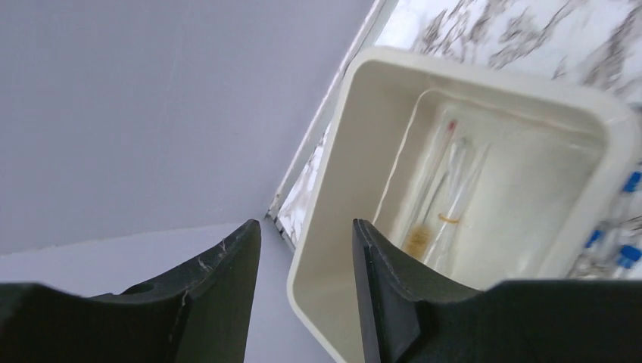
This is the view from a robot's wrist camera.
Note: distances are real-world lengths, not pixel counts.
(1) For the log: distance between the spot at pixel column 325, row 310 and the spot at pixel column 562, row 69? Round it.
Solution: 34 cm.
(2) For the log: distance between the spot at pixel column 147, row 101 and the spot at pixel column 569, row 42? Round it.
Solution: 45 cm.
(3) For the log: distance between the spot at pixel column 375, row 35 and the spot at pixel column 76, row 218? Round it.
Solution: 49 cm.
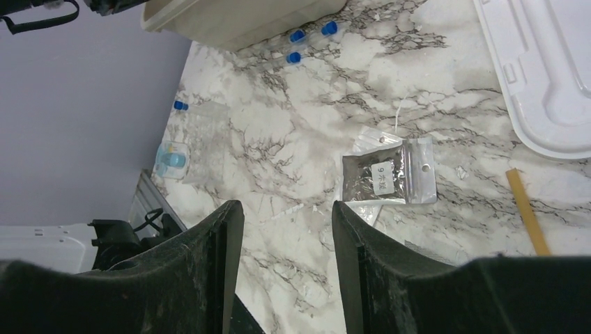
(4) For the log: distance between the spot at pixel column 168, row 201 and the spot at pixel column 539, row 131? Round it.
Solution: 61 cm.
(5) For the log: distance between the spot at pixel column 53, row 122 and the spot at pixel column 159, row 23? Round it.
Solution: 38 cm.
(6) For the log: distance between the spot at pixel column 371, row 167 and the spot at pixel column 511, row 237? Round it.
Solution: 13 cm.
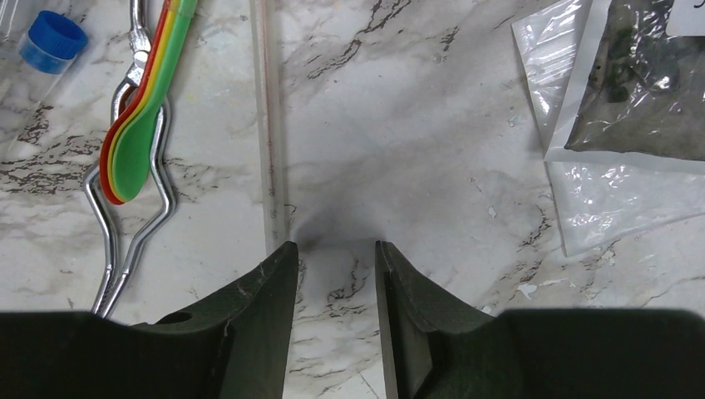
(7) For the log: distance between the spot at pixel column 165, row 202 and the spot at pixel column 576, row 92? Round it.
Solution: 16 cm.
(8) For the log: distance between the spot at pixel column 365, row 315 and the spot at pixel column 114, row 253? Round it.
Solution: 12 cm.
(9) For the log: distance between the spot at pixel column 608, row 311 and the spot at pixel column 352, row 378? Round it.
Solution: 18 cm.
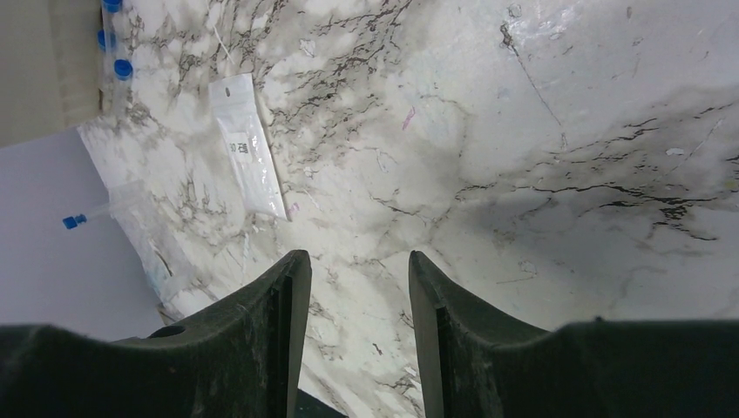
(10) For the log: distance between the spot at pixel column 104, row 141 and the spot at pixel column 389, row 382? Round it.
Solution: 51 cm.
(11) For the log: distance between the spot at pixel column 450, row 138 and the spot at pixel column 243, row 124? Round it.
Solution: 15 cm.
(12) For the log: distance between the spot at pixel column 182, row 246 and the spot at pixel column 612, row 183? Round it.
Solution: 46 cm.
